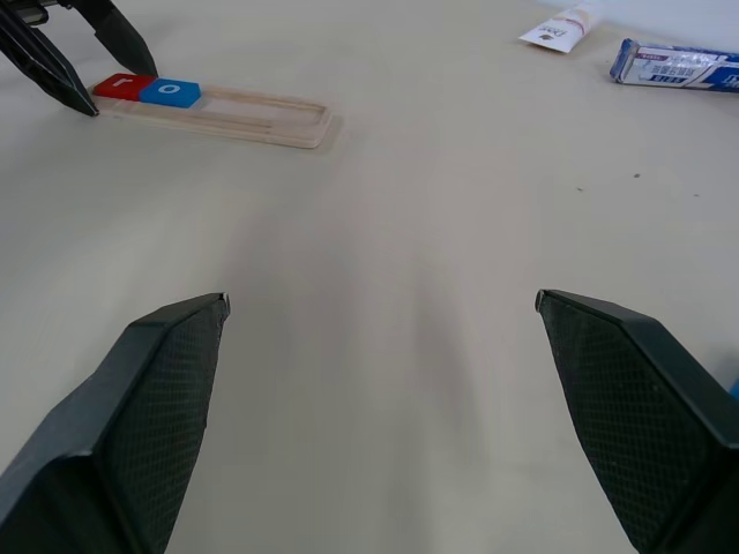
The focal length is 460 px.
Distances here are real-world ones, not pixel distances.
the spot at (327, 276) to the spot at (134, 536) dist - 15.4 centimeters.
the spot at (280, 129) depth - 31.1 centimeters.
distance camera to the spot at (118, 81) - 33.2 centimeters.
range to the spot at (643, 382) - 6.6 centimeters.
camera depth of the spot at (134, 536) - 6.1 centimeters.
